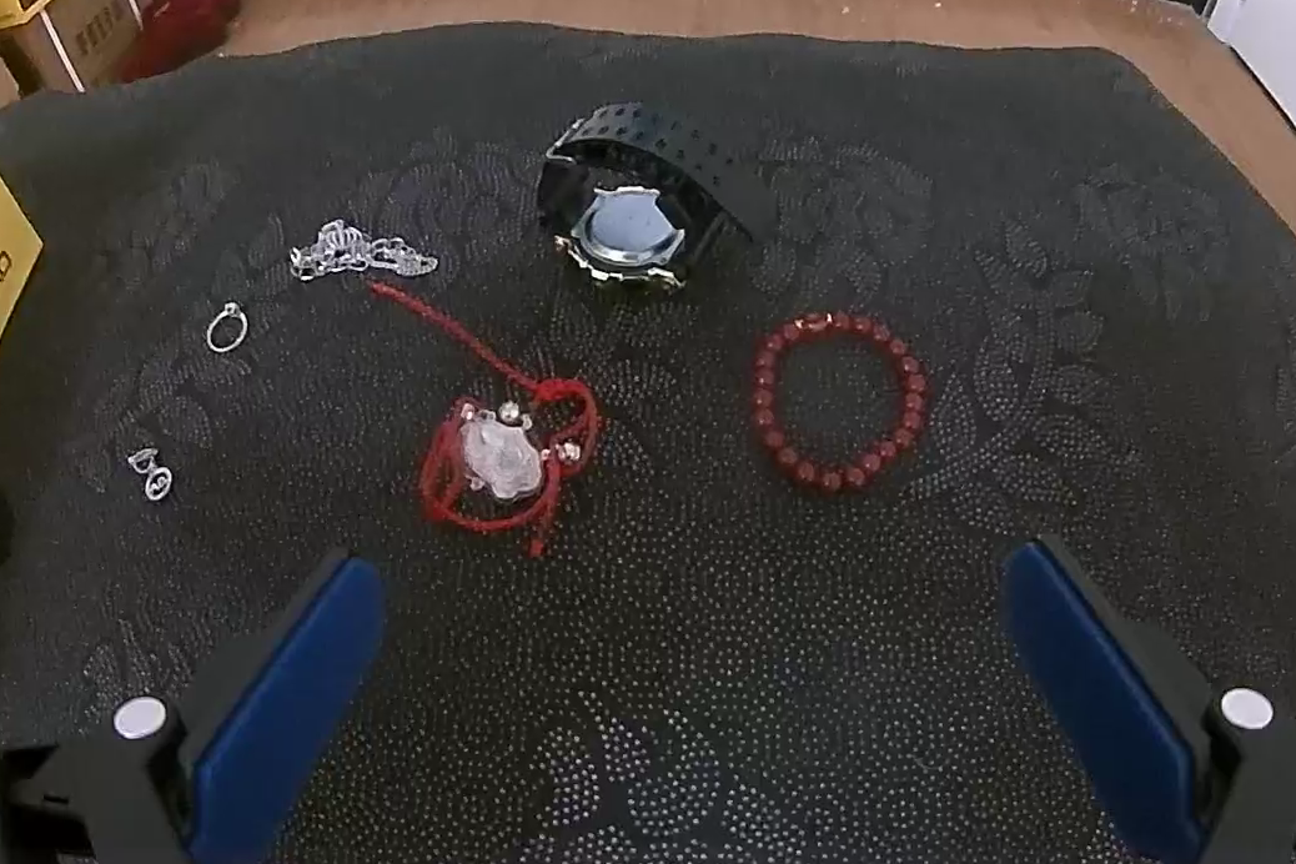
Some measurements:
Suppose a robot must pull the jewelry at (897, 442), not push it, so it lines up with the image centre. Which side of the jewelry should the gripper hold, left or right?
left
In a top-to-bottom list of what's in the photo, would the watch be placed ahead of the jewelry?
yes
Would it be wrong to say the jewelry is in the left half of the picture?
yes
